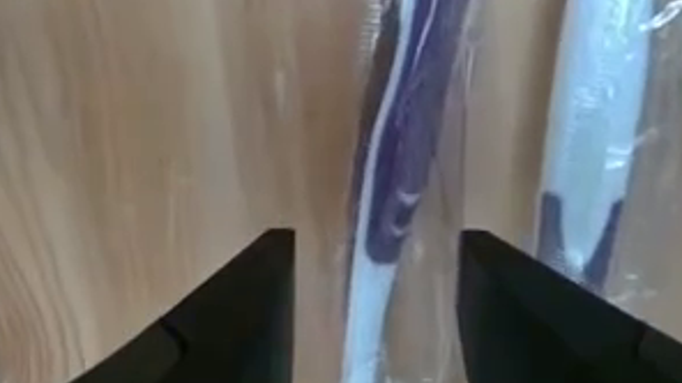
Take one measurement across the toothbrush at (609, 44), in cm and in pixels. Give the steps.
Actual size ≈ 1.4 cm
Endpoints: (563, 37), (647, 51)
Size in the image = √((647 - 563)² + (51 - 37)²) = 85 px
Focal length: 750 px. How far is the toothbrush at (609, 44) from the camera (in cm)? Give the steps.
Distance = focal length × actual size / size in the image = 750 × 1.4 / 85 = 12.4 cm
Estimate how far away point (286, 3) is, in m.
0.113
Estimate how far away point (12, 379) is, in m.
0.120
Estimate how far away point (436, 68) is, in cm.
11.9
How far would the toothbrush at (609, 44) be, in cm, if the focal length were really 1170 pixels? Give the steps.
Distance = focal length × actual size / size in the image = 1170 × 1.4 / 85 = 19.3 cm
